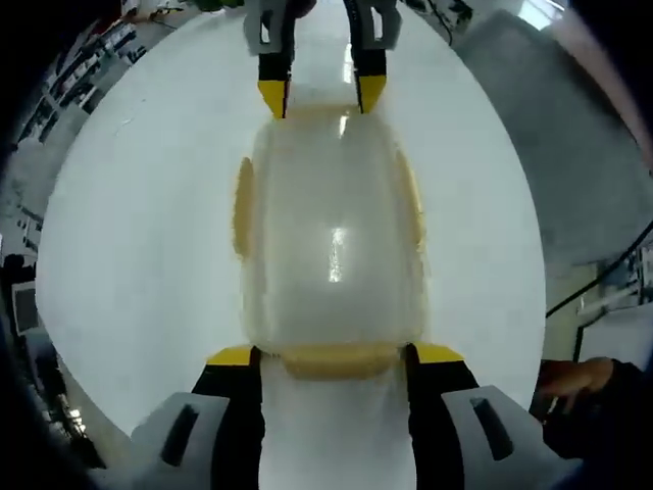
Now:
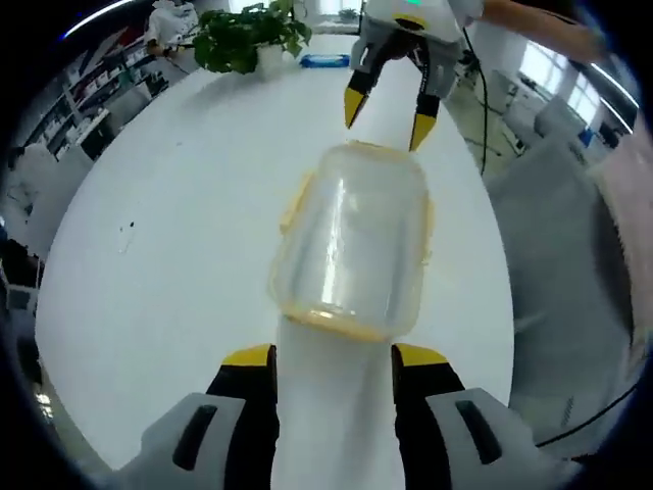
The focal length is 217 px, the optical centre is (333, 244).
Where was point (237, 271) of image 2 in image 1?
[231, 78]
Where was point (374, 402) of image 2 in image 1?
[363, 131]
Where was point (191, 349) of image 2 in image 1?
[177, 137]
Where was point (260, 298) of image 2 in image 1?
[249, 84]
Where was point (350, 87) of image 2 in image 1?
moved
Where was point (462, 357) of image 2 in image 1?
[450, 116]
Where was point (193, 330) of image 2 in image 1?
[183, 124]
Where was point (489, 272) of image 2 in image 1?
[458, 78]
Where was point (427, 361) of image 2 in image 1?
on the gripper
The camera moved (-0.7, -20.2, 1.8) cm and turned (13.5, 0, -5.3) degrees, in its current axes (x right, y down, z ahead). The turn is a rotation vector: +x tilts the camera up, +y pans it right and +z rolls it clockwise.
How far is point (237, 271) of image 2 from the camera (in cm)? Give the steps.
Match in image 1: (231, 78)
Lens distortion: too large to triangulate
Depth ≈ 22.1 cm
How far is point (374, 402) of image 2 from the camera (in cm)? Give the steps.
Match in image 1: (363, 131)
Lens distortion: too large to triangulate
Depth ≈ 16.3 cm
